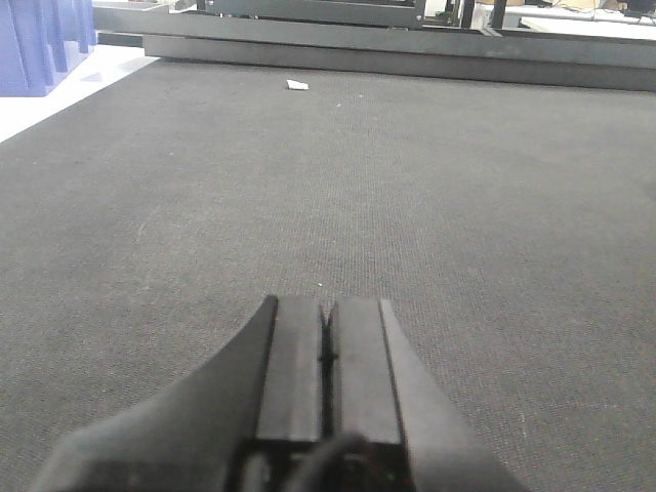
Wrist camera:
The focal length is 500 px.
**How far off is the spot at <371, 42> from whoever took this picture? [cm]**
It's 99.0cm away.

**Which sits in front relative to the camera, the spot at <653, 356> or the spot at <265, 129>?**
The spot at <653, 356> is nearer the lens.

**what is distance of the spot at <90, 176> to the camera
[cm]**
I'd say 48.7cm.

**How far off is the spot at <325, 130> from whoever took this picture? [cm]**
The depth is 64.9cm.

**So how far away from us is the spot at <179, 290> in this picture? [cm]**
32.8cm, roughly.

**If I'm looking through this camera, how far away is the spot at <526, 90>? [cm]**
Somewhere near 92.5cm.

